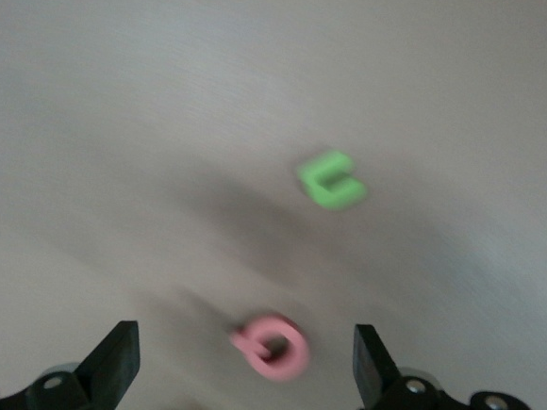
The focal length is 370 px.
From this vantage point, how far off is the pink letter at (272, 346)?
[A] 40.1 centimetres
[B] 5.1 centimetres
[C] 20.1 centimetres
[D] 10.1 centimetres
C
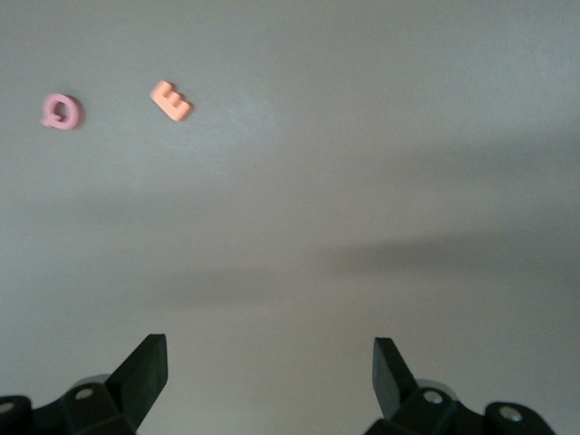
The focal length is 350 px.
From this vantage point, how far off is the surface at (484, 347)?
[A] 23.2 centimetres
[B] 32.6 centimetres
B
